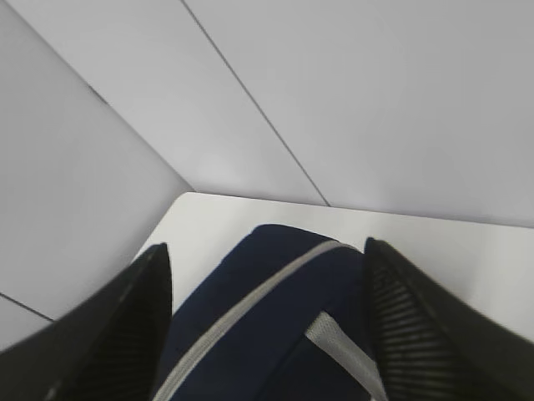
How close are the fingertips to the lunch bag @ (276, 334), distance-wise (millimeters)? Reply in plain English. Measured from the fingertips, the lunch bag @ (276, 334) is 181 mm away.
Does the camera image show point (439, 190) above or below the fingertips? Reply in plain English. In the camera image, point (439, 190) is above the fingertips.
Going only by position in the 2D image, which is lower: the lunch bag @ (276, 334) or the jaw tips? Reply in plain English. In the 2D image, the lunch bag @ (276, 334) appears lower than the jaw tips.
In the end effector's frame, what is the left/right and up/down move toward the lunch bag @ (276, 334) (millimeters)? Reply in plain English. To line the gripper up with the lunch bag @ (276, 334) in its own frame, it should move 10 mm to the right and 138 mm down.
